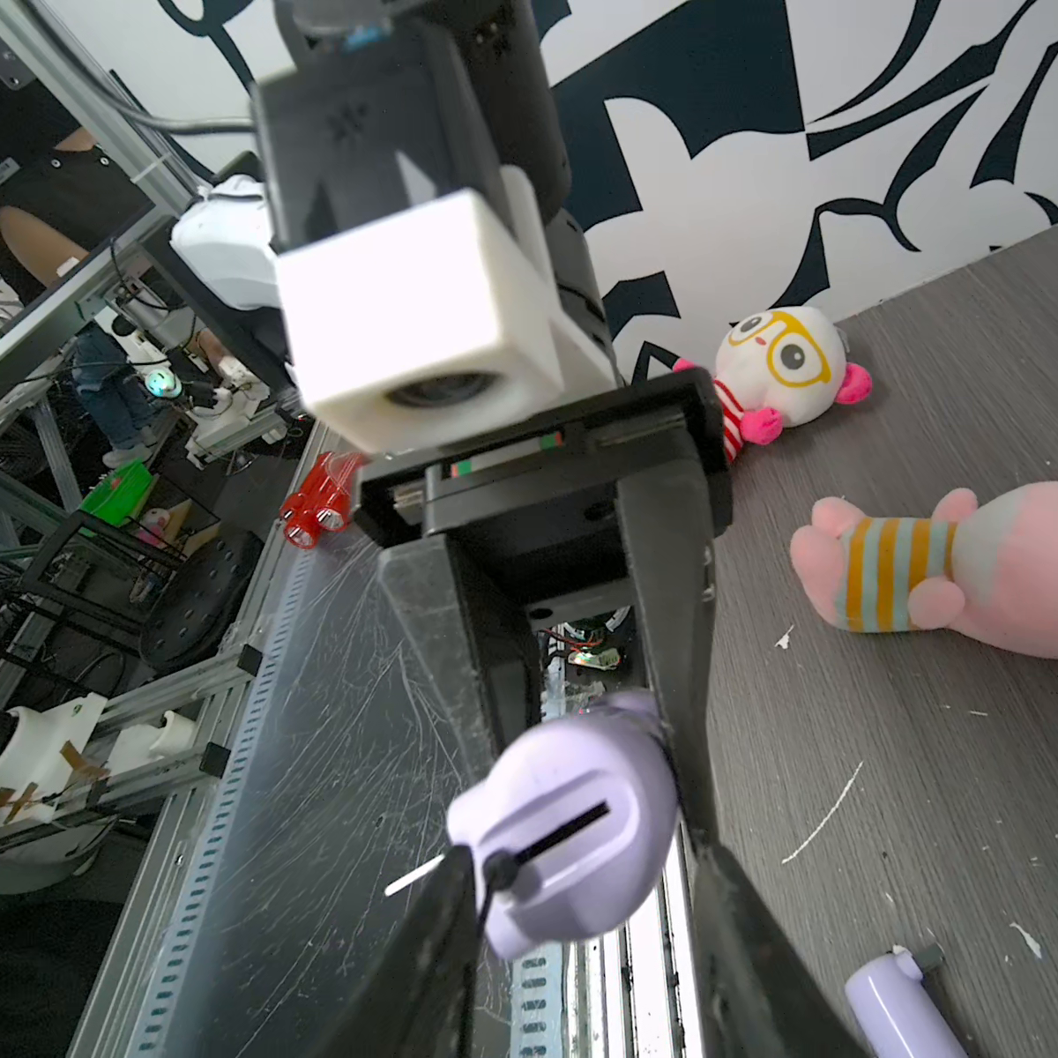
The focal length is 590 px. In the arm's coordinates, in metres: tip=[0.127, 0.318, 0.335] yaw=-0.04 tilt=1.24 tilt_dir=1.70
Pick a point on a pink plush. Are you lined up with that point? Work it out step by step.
Pink plush: pixel (1039, 570)
Going straight down, the gripper lands at: (619, 882)
Error right in the picture ≈ 0.151 m
Error up in the picture ≈ 0.176 m
Picture right, in the arm's axes = (cos(yaw), sin(yaw)) = (cos(-0.04), sin(-0.04)) = (0.999, -0.040)
Picture up, in the arm's axes = (-sin(yaw), cos(yaw)) = (0.040, 0.999)
Move = error right × picture right + error up × picture up = 0.151 × (0.999, -0.040) + 0.176 × (0.040, 0.999) = (0.158, 0.170) m
New position = tip + move = (0.127, 0.318) + (0.158, 0.170) = (0.285, 0.488) m
Distance to move = √(0.158² + 0.170²) = 0.232 m
Lined up (within 0.02 m)? 0.232 ≥ 0.02, so no
